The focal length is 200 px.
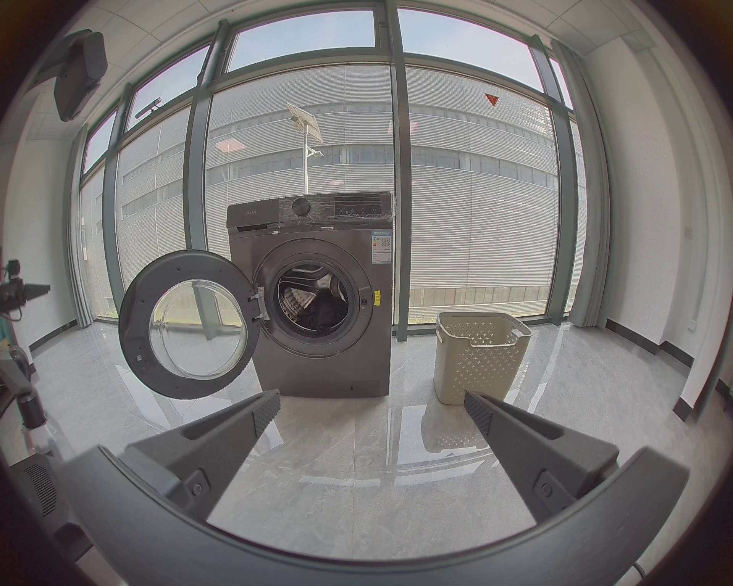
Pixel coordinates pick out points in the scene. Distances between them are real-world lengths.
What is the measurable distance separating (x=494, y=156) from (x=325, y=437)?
1.859m

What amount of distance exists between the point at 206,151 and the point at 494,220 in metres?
2.159

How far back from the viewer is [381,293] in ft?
2.211

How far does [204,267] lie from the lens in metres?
0.464

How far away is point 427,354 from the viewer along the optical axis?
112.7 centimetres

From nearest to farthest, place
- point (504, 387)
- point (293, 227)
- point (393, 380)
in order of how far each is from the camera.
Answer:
point (293, 227), point (504, 387), point (393, 380)

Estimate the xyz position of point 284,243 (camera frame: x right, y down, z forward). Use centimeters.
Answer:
(-27.4, -16.3, 61.7)

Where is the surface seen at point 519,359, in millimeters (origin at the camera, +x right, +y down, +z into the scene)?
(598, 263, 642)

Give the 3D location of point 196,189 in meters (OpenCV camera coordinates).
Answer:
(-1.208, -0.733, 1.035)

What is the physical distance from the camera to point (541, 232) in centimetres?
122.4

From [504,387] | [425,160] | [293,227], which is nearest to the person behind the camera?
[293,227]

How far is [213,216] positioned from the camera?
1.164m

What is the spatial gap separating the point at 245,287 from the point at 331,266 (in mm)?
296

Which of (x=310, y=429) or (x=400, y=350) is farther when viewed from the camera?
(x=400, y=350)

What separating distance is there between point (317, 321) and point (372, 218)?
0.445 metres

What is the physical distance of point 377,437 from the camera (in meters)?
0.622

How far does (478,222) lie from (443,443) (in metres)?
1.288

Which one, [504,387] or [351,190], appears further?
[351,190]

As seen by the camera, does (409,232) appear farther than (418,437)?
Yes

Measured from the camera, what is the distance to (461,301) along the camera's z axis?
1.361 m

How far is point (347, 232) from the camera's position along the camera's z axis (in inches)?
24.08

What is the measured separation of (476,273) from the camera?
1.298m

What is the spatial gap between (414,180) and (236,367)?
4.327 ft
